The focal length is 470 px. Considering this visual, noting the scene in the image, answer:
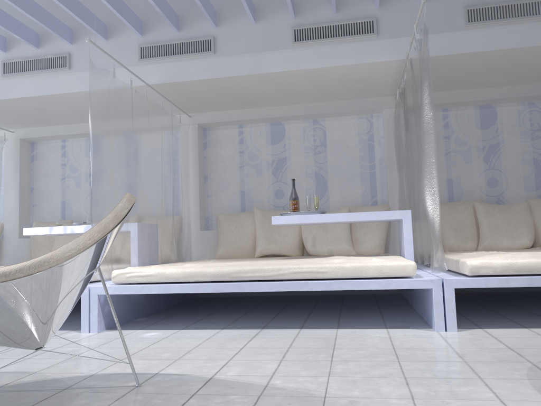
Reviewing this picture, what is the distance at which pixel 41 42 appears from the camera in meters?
4.45

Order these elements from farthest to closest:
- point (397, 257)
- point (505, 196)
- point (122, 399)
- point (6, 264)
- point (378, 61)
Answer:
1. point (6, 264)
2. point (505, 196)
3. point (378, 61)
4. point (397, 257)
5. point (122, 399)

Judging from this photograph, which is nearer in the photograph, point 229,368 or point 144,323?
point 229,368

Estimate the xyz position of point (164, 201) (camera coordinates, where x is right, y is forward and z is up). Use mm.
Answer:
(-990, 4377, 17)

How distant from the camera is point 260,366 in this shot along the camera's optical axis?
2.05 m

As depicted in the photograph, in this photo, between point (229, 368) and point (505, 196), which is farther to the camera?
point (505, 196)

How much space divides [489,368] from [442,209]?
2868mm

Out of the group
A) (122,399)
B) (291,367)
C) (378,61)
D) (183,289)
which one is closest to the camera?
(122,399)

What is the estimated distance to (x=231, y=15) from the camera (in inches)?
163

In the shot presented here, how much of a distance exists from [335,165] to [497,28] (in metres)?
1.99

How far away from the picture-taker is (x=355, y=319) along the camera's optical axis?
3192mm

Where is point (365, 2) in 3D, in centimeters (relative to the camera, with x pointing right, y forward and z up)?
(80, 393, 168)

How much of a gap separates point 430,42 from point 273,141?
1984 mm

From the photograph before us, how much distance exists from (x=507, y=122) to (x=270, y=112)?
8.03 feet

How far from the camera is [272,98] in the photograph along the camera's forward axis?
4.75 m

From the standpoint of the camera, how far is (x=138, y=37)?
14.0 feet

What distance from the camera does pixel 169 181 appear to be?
14.9 feet

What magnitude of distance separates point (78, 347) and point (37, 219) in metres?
3.56

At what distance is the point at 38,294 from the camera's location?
1.43 metres

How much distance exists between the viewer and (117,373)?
6.64 ft

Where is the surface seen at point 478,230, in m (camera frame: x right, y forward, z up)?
(1.98, 4.47, -0.26)

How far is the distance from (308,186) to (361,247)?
36.3 inches

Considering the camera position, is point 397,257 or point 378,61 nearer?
point 397,257
